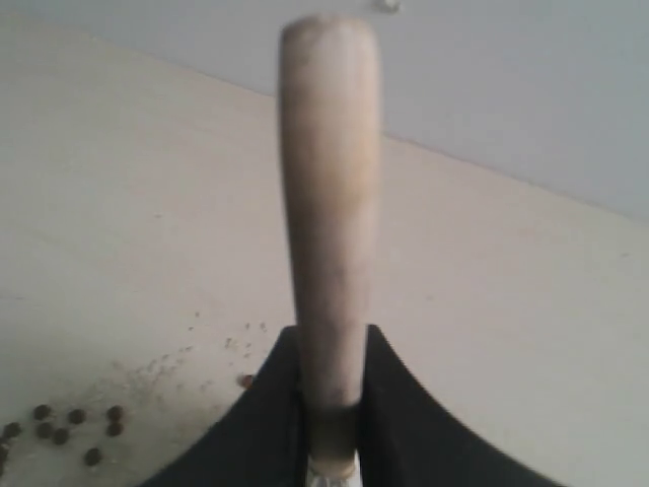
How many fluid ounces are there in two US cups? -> 16 US fluid ounces.
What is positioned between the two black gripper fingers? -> A pale, elongated object with a rounded end is between the black gripper fingers.
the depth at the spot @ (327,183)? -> About 6.0 cm.
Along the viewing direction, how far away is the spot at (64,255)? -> About 35.1 cm.
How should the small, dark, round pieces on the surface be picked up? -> They should be grasped gently one at a time, as they may roll away.
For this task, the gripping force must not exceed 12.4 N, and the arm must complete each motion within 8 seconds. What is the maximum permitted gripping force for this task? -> The maximum permitted gripping force is 12.4 N.
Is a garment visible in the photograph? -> No, none is visible.
